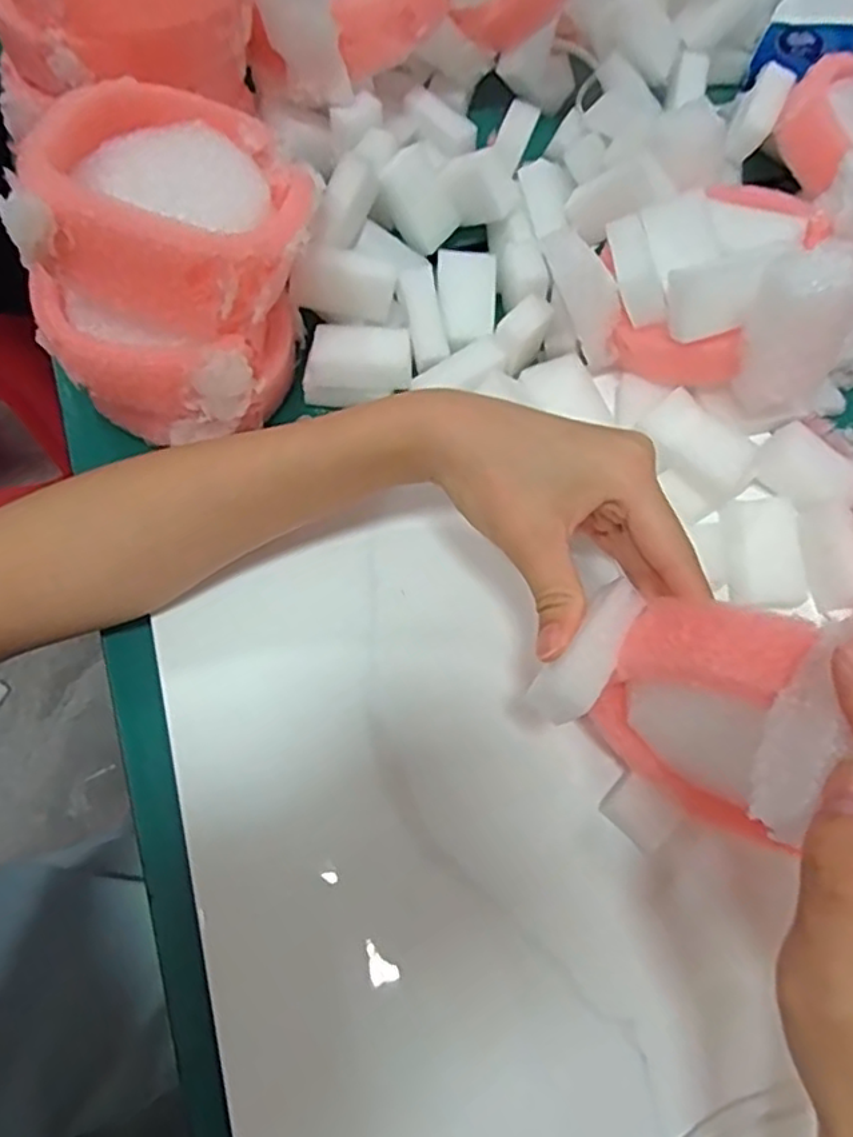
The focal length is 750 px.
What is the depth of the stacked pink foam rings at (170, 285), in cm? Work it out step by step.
Opposite edges: (156, 84), (156, 445)
Physical size ≈ 15.1 cm
Apparent size = 445 − 84 = 361 px
Depth = focal length × physical size ÷ apparent size = 750 × 15.1 ÷ 361 = 31.4 cm
